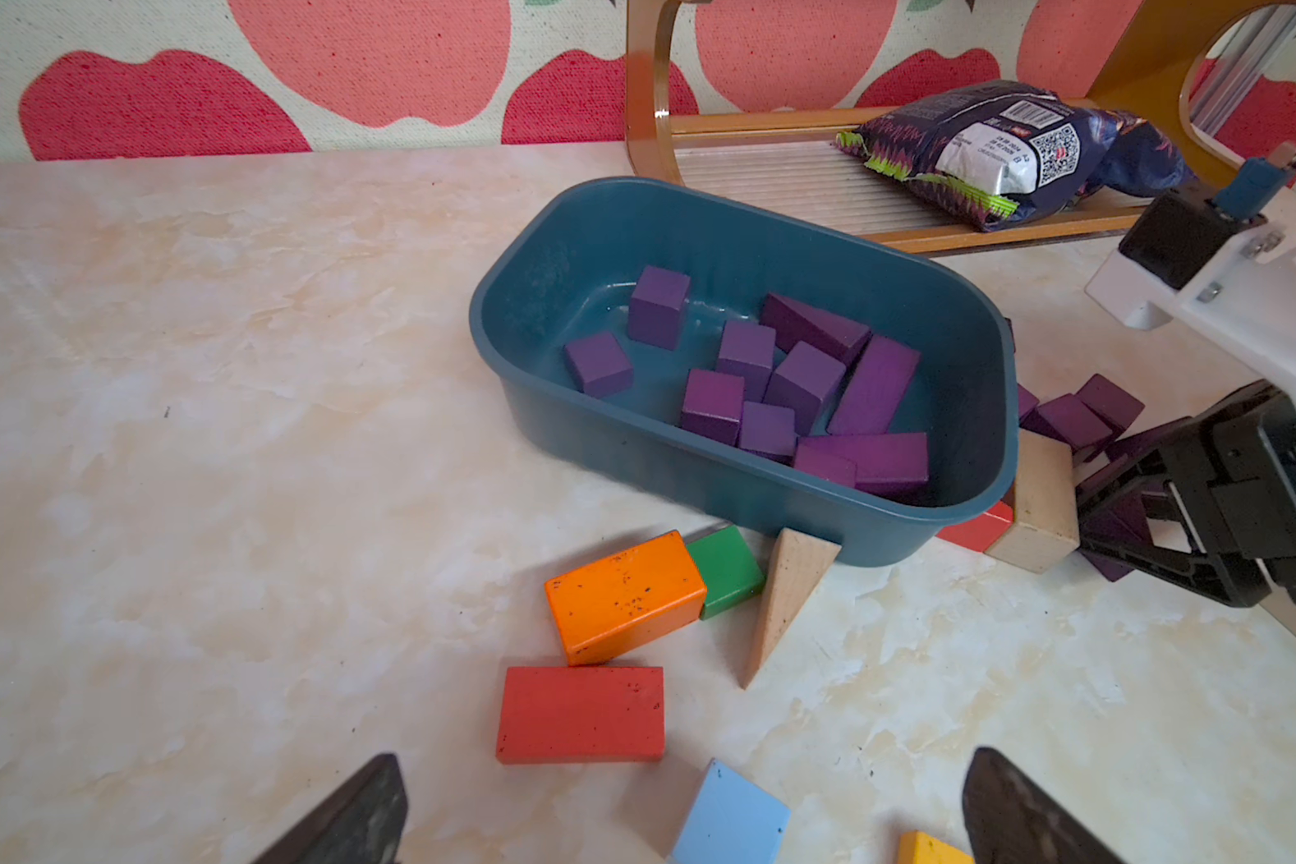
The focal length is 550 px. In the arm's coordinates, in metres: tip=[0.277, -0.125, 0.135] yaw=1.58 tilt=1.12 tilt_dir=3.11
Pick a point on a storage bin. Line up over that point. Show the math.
Storage bin: pixel (496, 323)
Spot straight below the gripper: (644, 843)
Offset right in the image ≈ -0.078 m
Offset up in the image ≈ 0.187 m
Image right, in the arm's axes = (cos(yaw), sin(yaw)) = (cos(1.58), sin(1.58)) = (-0.009, 1.000)
Image up, in the arm's axes = (-sin(yaw), cos(yaw)) = (-1.000, -0.009)
Move = offset right × image right + offset up × image up = -0.078 × (-0.009, 1.000) + 0.187 × (-1.000, -0.009) = (-0.186, -0.080) m
Goal = tip + move = (0.277, -0.125) + (-0.186, -0.080) = (0.091, -0.205) m
Distance to move = √((-0.186)² + (-0.080)²) = 0.202 m
Already lined up (within 0.02 m)? 0.202 ≥ 0.02, so no
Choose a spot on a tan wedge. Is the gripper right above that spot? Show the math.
Tan wedge: pixel (788, 596)
Spot straight below the gripper: (644, 843)
Offset right in the image ≈ 0.054 m
Offset up in the image ≈ 0.077 m
Image right, in the arm's axes = (cos(yaw), sin(yaw)) = (cos(1.58), sin(1.58)) = (-0.009, 1.000)
Image up, in the arm's axes = (-sin(yaw), cos(yaw)) = (-1.000, -0.009)
Move = offset right × image right + offset up × image up = 0.054 × (-0.009, 1.000) + 0.077 × (-1.000, -0.009) = (-0.077, 0.053) m
Goal = tip + move = (0.277, -0.125) + (-0.077, 0.053) = (0.200, -0.072) m
Distance to move = √((-0.077)² + 0.053²) = 0.093 m
Lined up (within 0.02 m)? 0.093 ≥ 0.02, so no
